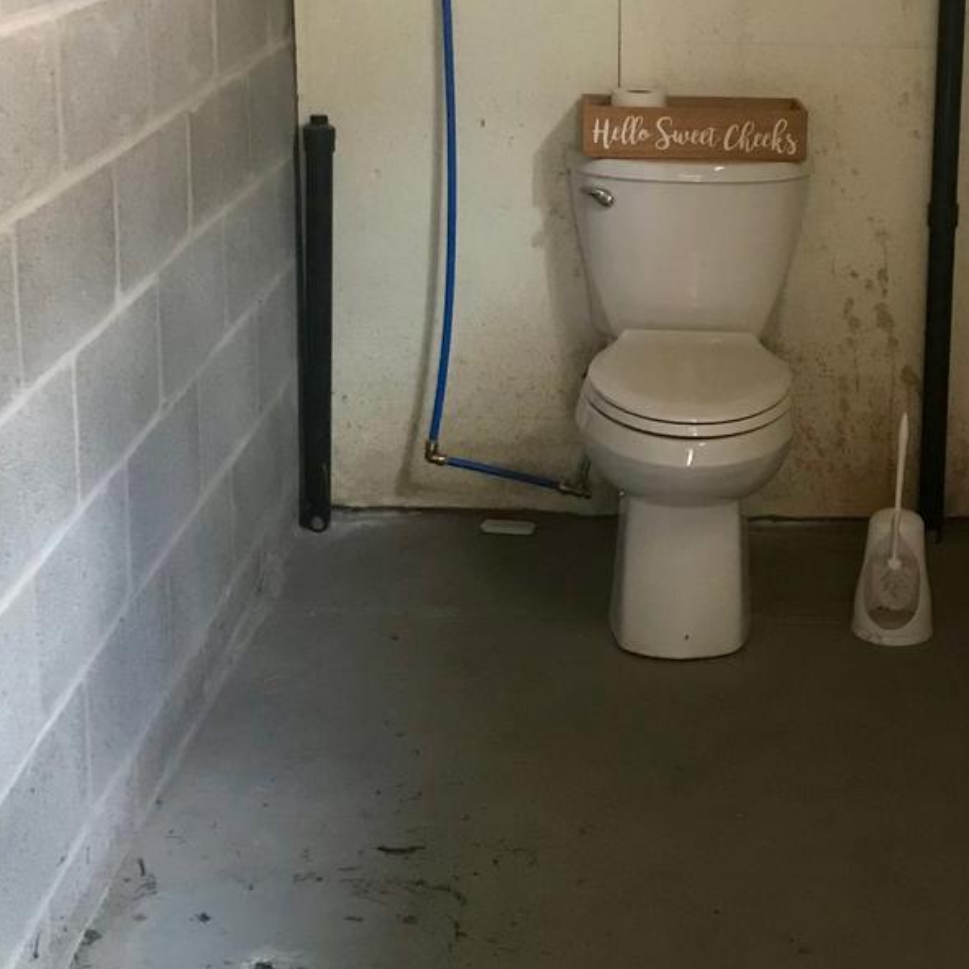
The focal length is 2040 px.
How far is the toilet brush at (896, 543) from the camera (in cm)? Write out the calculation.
Edge pixels: (906, 409), (905, 649)
True size across the line of sight ≈ 41.4 cm
Apparent size = sqrt((906 - 905)^2 + (649 - 409)^2) = 240 px
Depth = focal length * true size / apparent size = 2040 * 41.4 / 240 = 351.9 cm
